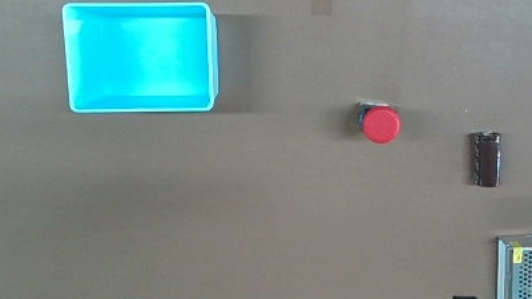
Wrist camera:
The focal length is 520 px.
Assuming the lens faces north, is the red button at pixel (381, 122) west or east of the dark cylinder at pixel (486, 158)? Return JSON.
=> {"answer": "west"}
Suppose the picture is spun 180°: on which side of the red button at pixel (381, 122) does the dark cylinder at pixel (486, 158) land, right or left? Return JSON.
=> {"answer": "left"}
If the photo were rotated a quarter turn clockwise, would the cyan box at pixel (140, 57) end up nearer the bottom or top? Return JSON.
=> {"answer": "top"}
